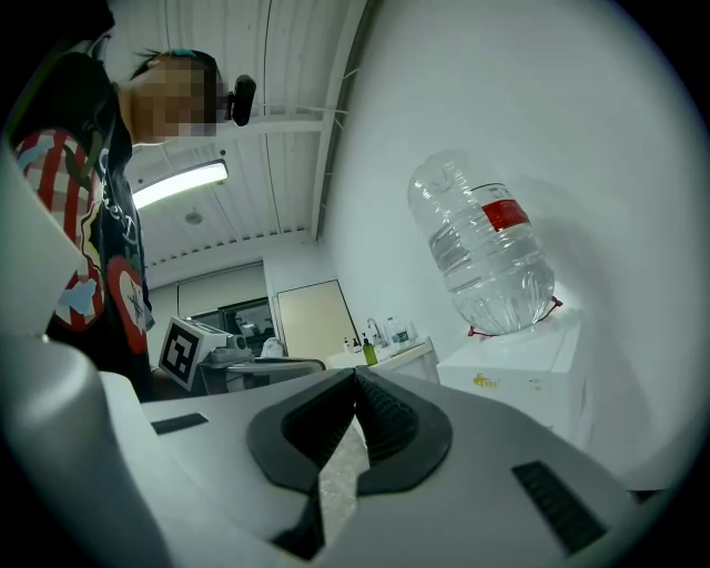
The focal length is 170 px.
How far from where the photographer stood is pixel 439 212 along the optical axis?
34.3 cm

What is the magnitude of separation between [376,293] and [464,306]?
41.89 inches

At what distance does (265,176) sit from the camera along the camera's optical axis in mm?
1714

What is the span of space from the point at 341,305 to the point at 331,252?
2.770 ft

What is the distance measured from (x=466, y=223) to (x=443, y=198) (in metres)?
0.085

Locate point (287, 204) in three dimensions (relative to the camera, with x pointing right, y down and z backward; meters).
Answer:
(-1.013, -1.175, -2.274)

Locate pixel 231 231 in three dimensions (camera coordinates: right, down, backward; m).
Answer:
(-2.001, -0.838, -2.279)

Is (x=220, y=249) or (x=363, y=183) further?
(x=220, y=249)

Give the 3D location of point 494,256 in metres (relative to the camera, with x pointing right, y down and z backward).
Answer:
(0.257, -0.049, -0.259)

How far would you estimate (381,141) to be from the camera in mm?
905

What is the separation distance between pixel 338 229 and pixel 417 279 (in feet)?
4.611

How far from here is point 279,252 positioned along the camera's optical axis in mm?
2699

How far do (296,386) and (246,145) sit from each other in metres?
2.188

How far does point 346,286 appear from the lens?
2.143 metres

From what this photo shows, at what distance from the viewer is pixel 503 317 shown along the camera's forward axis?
0.856 feet

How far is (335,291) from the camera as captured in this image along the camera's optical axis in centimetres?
242.4

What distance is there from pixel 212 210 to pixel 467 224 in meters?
2.773

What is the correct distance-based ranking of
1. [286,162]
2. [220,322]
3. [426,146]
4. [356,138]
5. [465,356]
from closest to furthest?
1. [465,356]
2. [426,146]
3. [356,138]
4. [286,162]
5. [220,322]

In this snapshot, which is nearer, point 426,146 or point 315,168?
point 426,146

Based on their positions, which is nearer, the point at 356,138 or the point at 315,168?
the point at 356,138

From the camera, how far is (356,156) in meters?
1.242

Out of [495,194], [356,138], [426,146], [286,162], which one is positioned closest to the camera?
[495,194]

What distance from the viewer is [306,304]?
7.346 feet
